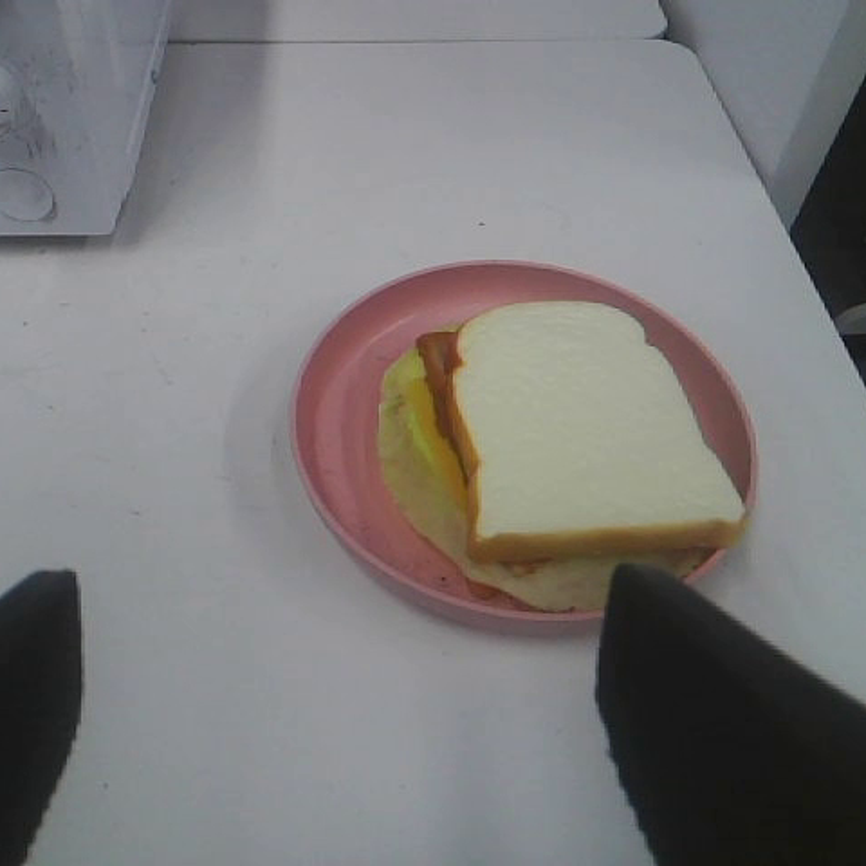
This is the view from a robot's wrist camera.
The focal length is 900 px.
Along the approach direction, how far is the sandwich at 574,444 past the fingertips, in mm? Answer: Along the gripper's pointing direction, the sandwich at 574,444 lies ahead of the fingertips by 241 mm.
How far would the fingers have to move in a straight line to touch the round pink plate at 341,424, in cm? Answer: Measured at the fingertips, my distance to the round pink plate at 341,424 is 32.0 cm.
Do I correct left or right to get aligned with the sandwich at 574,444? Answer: Aligning the TCP with the sandwich at 574,444 requires a shift to the right.
